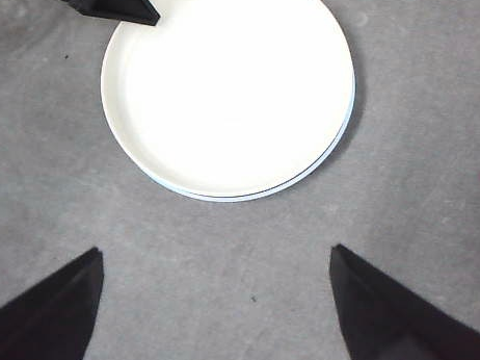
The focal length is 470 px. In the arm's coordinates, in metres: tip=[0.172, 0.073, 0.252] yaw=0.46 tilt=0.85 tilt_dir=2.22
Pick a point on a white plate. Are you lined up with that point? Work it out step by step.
White plate: pixel (229, 78)
Going straight down, the gripper lands at: (282, 337)
Error right in the picture ~ -0.035 m
Error up in the picture ~ 0.211 m
Picture right, in the arm's axes = (cos(yaw), sin(yaw)) = (cos(0.46), sin(0.46)) = (0.896, 0.444)
Picture up, in the arm's axes = (-sin(yaw), cos(yaw)) = (-0.444, 0.896)
Move = error right * picture right + error up * picture up = -0.035 * (0.896, 0.444) + 0.211 * (-0.444, 0.896) = (-0.125, 0.174) m
New position = tip + move = (0.172, 0.073) + (-0.125, 0.174) = (0.047, 0.247) m
Length of the move = sqrt((-0.125)**2 + 0.174**2) = 0.214 m
Lined up (within 0.02 m)? 0.214 >= 0.02, so no
